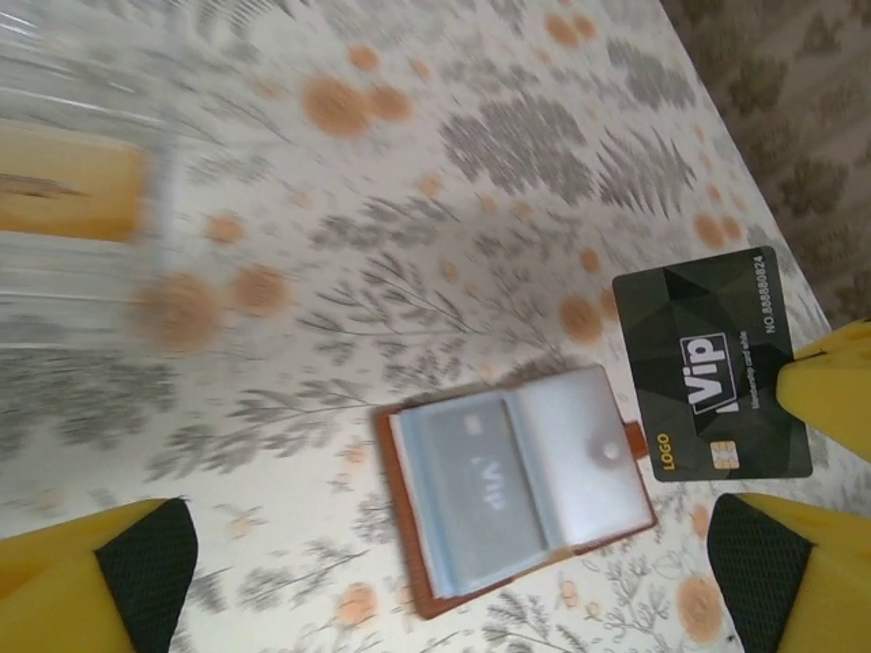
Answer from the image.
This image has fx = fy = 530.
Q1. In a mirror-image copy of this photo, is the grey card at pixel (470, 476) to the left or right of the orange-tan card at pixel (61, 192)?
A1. Left

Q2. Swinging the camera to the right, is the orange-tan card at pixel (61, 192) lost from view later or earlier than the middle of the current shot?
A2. Earlier

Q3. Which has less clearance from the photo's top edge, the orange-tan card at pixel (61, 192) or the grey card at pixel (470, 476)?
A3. The orange-tan card

